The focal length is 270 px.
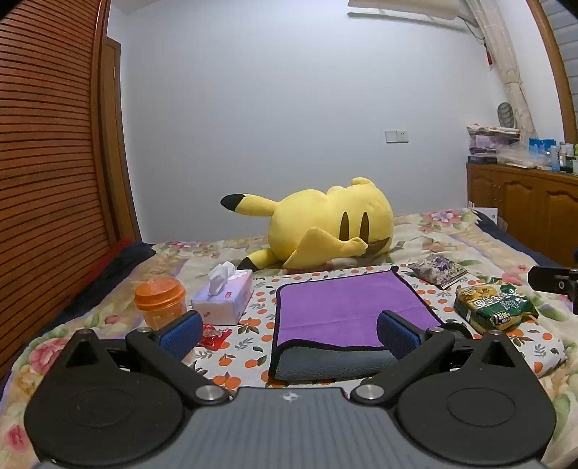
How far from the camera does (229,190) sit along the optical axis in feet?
5.985

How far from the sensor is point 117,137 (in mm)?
1597

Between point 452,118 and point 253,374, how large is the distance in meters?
2.115

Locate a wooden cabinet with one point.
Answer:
[526, 213]

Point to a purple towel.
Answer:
(344, 307)

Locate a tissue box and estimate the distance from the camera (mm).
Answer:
(223, 302), 479 mm

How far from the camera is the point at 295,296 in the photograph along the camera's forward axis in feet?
1.894

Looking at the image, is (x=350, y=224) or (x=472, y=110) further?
(x=472, y=110)

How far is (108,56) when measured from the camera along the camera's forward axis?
1361mm

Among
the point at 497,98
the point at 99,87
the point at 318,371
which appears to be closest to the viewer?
the point at 318,371

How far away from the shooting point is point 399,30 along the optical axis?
148.9 centimetres

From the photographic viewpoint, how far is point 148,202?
6.051 feet

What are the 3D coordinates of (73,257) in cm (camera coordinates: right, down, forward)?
(-66.7, 6.0, 64.3)

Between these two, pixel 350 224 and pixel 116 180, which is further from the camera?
pixel 116 180

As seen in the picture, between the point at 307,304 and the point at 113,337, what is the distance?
41.8 centimetres

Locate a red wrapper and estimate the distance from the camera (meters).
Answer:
(214, 337), 0.439 meters

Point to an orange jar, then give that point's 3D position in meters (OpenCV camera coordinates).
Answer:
(161, 300), at (-0.178, 0.091, 0.343)

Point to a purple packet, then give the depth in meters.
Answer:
(438, 271), 0.546 meters

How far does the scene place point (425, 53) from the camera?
5.001 ft

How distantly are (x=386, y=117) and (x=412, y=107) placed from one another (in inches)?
9.12

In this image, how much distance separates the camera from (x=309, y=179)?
1.798m

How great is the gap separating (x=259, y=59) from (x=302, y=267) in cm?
158.0

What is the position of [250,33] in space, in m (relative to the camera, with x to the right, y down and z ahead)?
(-0.276, -1.445, 1.533)
